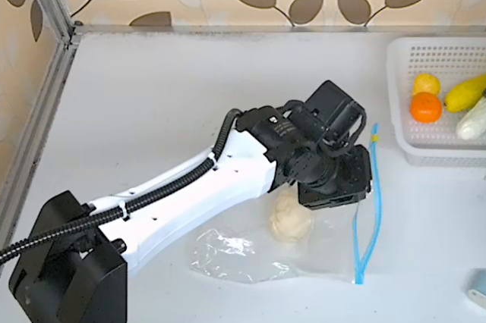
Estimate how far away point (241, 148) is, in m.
0.56
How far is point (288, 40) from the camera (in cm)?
122.4
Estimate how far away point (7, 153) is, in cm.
106.9
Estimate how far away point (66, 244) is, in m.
0.50
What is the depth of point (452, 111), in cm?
107.5
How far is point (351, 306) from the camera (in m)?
0.85
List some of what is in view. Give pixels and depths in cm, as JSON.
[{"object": "clear zip bag blue zipper", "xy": [282, 235], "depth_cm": 89.3}, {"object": "beige potato toy", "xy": [291, 221], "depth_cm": 88.4}, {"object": "orange toy fruit", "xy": [424, 107], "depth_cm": 105.0}, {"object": "small yellow lemon toy", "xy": [425, 83], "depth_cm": 107.8}]
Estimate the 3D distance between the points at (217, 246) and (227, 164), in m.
0.41
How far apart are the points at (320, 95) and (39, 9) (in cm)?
80.6
